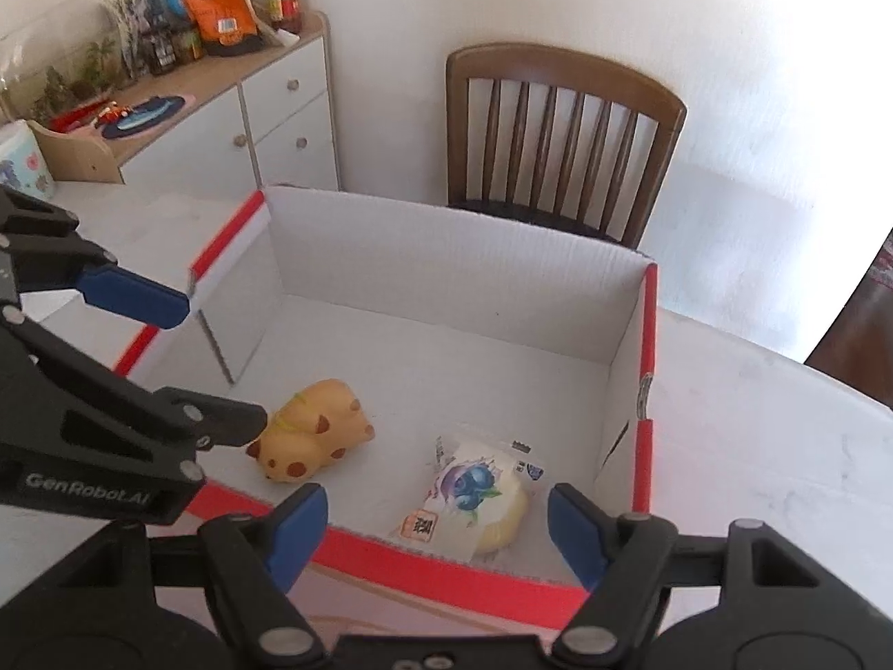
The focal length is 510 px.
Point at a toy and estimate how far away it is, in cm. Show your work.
Location: (312, 430)
Edge pixels: (259, 465), (358, 399)
Apparent span = √((358 - 259)² + (465 - 399)²) = 119 px
Actual span ≈ 7.3 cm
Depth = focal length · actual span / apparent span = 510 · 7.3 / 119 = 31.3 cm
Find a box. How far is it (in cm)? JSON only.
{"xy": [451, 268], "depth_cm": 35.2}
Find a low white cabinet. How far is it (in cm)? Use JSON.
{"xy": [285, 109], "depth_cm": 87.8}
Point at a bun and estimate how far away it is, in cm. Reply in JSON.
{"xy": [471, 495], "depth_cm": 27.0}
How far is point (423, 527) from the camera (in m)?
0.265
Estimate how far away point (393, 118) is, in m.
1.036
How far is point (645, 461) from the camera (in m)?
0.219
